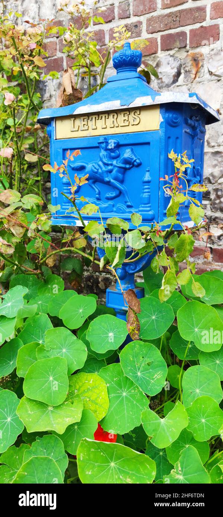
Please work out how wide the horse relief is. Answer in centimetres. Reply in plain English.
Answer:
Maybe 16cm.
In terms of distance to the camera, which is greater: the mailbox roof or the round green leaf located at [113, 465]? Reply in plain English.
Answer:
The mailbox roof is deeper.
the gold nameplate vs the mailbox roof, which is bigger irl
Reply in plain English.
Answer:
my pick is the mailbox roof
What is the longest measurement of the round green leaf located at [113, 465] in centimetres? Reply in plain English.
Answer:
14cm, roughly.
